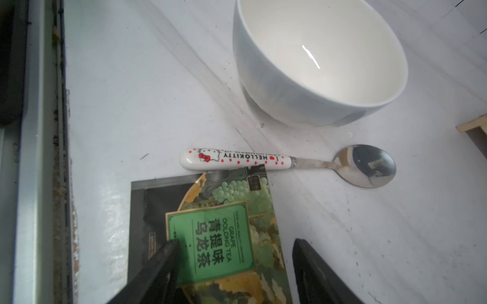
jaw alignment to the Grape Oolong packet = 1.6cm to the left, 0.6cm up
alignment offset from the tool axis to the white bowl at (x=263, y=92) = 1.5cm to the right, 7.2cm up
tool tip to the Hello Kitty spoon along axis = 4.3cm
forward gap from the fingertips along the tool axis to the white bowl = 4.4cm
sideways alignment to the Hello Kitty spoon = 0.1cm to the left
